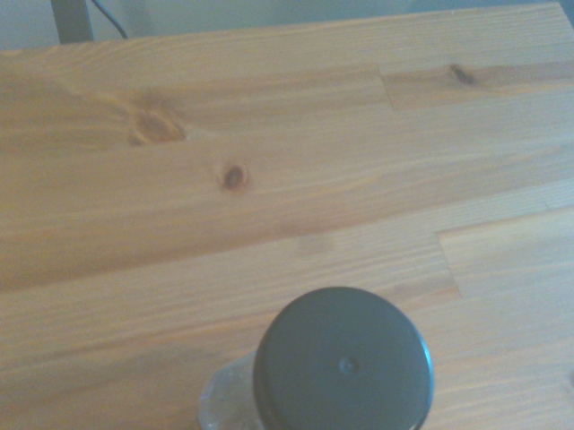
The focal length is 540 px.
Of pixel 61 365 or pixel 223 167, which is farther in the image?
pixel 223 167

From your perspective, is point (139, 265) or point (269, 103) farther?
point (269, 103)

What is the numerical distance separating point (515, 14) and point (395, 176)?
0.652 feet

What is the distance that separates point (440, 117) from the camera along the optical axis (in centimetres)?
39.5

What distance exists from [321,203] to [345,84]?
0.10 metres

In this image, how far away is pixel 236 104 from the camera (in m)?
0.38

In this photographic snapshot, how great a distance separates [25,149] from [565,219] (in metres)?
0.36

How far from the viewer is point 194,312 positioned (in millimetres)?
314

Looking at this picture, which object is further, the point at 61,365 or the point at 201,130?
the point at 201,130

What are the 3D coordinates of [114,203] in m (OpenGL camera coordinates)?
(-0.104, 0.011, -0.333)

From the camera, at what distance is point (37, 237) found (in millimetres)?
318

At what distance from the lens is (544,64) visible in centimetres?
43.2

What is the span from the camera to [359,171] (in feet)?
1.20

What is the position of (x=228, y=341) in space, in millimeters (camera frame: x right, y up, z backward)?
(-32, -69, -309)

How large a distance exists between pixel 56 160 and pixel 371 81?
0.737 feet

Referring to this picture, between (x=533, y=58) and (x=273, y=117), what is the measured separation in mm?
219

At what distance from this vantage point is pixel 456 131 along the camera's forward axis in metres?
0.39

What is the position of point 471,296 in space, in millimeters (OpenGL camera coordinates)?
(117, -47, -341)

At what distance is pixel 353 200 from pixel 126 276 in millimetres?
150

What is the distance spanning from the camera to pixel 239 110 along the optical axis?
0.37m

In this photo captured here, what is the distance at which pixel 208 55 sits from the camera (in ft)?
1.27
